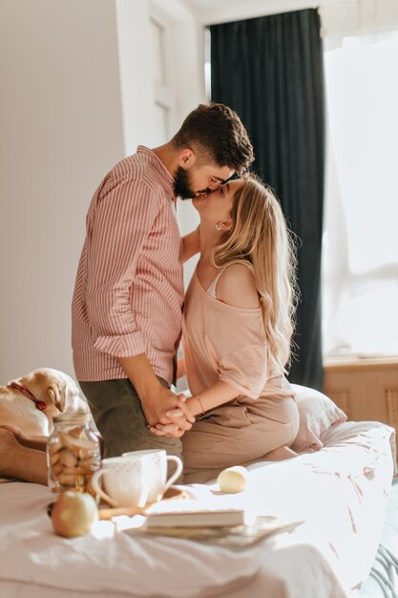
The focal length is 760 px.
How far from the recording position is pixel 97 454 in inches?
56.4

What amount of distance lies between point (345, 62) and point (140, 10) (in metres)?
1.33

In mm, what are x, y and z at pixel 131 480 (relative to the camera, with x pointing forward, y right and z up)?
(1391, -124, -330)

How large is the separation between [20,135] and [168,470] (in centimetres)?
265

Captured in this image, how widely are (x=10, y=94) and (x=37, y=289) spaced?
3.52 feet

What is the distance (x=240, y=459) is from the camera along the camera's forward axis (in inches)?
89.1

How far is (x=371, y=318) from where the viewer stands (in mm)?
4656

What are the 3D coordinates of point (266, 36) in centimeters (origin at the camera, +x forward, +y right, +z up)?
(480, 43, 165)

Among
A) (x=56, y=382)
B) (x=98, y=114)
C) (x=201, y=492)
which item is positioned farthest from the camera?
(x=98, y=114)

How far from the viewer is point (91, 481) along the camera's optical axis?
1.41m

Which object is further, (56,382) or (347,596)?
(56,382)

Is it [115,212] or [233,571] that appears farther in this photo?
[115,212]

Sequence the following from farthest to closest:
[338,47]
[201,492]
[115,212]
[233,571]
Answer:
[338,47]
[115,212]
[201,492]
[233,571]

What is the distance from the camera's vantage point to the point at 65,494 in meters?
1.29

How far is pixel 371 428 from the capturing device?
2.55 metres

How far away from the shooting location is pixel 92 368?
82.5 inches

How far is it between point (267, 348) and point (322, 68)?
9.60 feet

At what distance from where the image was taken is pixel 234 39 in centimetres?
485

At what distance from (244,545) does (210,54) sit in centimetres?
421

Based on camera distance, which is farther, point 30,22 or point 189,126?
point 30,22

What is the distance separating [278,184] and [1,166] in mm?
1684

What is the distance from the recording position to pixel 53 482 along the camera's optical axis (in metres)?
1.44

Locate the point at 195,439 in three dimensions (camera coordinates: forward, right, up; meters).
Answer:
(2.24, -0.01, -0.41)
